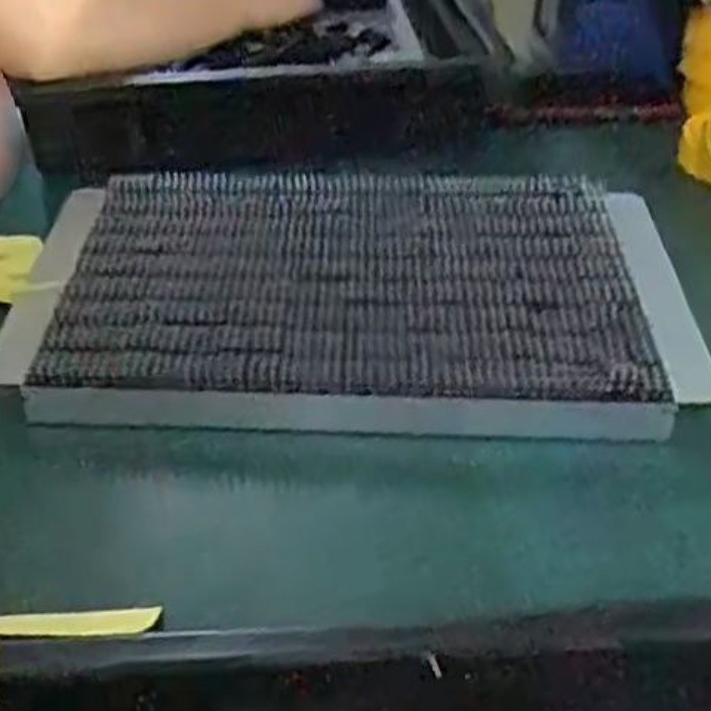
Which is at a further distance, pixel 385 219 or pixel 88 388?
pixel 385 219

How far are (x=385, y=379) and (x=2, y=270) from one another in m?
0.281

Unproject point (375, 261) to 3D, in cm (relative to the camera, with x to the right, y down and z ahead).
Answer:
(1.2, -5.6, 59.2)

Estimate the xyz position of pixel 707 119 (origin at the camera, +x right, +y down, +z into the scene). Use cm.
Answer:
(25.7, -17.2, 75.2)

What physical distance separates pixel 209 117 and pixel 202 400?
1.063ft

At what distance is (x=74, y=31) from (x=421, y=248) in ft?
1.203

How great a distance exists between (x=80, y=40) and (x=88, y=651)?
0.614 meters

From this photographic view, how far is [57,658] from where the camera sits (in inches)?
11.77

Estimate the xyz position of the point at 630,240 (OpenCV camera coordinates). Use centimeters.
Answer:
(16.6, -6.9, 61.4)

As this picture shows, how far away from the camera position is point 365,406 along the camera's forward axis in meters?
0.496

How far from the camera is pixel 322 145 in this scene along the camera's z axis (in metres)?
0.814

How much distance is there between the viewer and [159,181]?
24.97 inches

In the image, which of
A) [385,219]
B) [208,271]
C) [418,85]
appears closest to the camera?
[208,271]

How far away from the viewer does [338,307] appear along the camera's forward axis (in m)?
0.549

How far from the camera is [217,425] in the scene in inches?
19.84

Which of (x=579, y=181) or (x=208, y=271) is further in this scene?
(x=579, y=181)

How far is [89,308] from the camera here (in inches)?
21.14

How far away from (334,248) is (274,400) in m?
0.142

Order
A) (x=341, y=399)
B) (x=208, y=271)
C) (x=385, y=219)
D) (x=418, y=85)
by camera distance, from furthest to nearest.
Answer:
1. (x=418, y=85)
2. (x=385, y=219)
3. (x=208, y=271)
4. (x=341, y=399)

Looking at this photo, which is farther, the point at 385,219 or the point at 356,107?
the point at 356,107

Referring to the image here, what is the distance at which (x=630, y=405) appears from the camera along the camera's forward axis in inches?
19.62

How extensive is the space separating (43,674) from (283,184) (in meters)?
0.403

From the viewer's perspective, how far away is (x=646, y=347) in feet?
1.731
